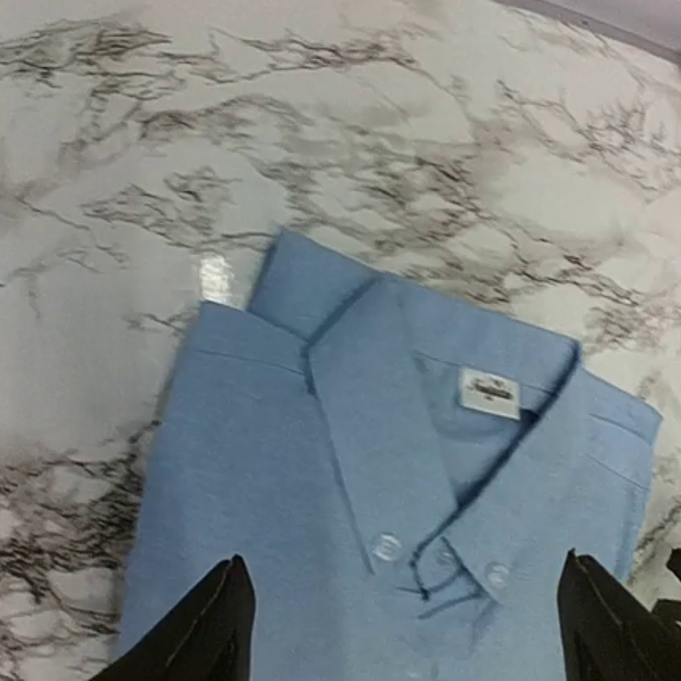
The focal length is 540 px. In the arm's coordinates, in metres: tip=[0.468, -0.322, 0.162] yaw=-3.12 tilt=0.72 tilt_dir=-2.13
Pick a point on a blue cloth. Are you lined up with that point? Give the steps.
Blue cloth: pixel (403, 522)
Where the gripper would land if lowered straight down: (277, 489)
Gap right in the image ≈ 0.054 m
Gap up in the image ≈ -0.018 m
Image right, in the arm's axes = (cos(yaw), sin(yaw)) = (cos(-3.12), sin(-3.12)) = (-1.000, -0.022)
Image up, in the arm's axes = (-sin(yaw), cos(yaw)) = (0.022, -1.000)
Move = gap right × image right + gap up × image up = 0.054 × (-1.000, -0.022) + (-0.018) × (0.022, -1.000) = (-0.054, 0.017) m
Goal = tip + move = (0.468, -0.322) + (-0.054, 0.017) = (0.414, -0.305) m
Distance to move = √((-0.054)² + 0.017²) = 0.057 m
Lined up (within 0.02 m)? 0.057 ≥ 0.02, so no
